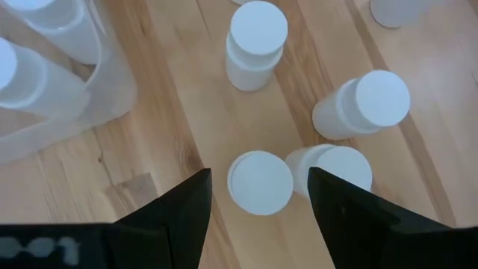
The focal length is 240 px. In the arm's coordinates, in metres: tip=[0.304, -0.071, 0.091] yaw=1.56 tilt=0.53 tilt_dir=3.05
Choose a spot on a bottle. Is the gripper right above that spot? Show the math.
Bottle: at (258, 33)
Where the gripper would land: (256, 179)
Gap right in the image ≈ 0.001 m
Gap up in the image ≈ 0.086 m
Image right, in the arm's axes = (cos(yaw), sin(yaw)) = (cos(1.56), sin(1.56)) = (0.011, 1.000)
Image up, in the arm's axes = (-sin(yaw), cos(yaw)) = (-1.000, 0.011)
Move = gap right × image right + gap up × image up = 0.001 × (0.011, 1.000) + 0.086 × (-1.000, 0.011) = (-0.086, 0.002) m
Target = tip + move = (0.304, -0.071) + (-0.086, 0.002) = (0.218, -0.069) m
Length of the move = √((-0.086)² + 0.002²) = 0.086 m
Lined up (within 0.02 m)? 0.086 ≥ 0.02, so no
